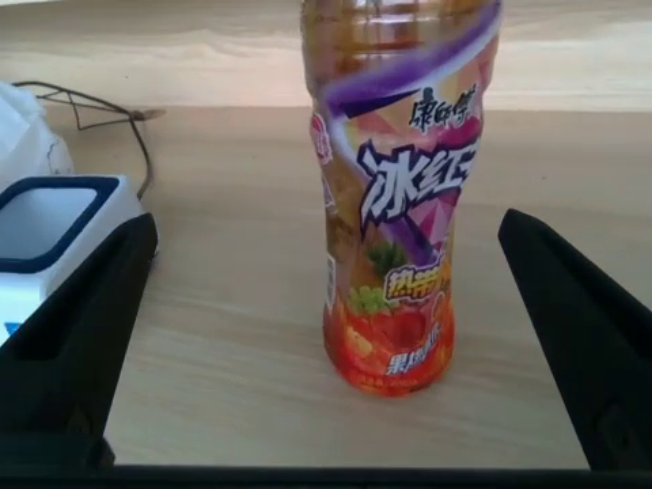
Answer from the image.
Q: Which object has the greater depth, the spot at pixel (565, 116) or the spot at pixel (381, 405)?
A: It would be the spot at pixel (565, 116).
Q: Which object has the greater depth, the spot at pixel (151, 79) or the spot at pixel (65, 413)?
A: It would be the spot at pixel (151, 79).
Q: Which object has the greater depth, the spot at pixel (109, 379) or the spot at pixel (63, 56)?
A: It would be the spot at pixel (63, 56).
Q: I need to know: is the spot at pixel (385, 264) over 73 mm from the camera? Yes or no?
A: yes
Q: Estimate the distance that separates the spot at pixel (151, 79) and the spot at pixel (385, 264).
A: approx 571 mm
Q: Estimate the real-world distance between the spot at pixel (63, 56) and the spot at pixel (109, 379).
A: My estimate is 717 mm.
